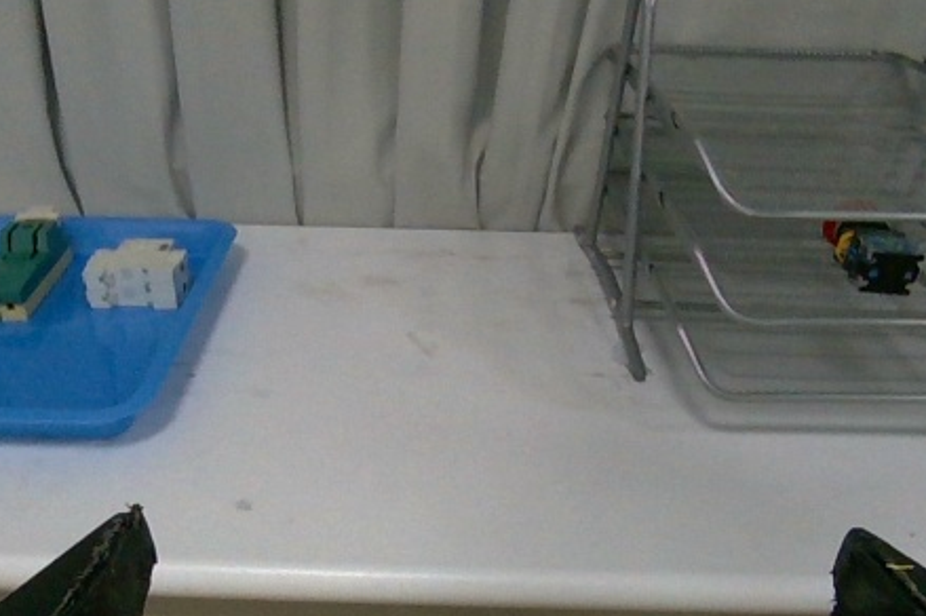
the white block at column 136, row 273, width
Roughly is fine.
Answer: 8 centimeters.
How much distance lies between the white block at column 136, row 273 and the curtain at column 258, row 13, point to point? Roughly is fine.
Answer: 25 centimeters.
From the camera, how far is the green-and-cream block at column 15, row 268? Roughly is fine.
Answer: 69 centimeters.
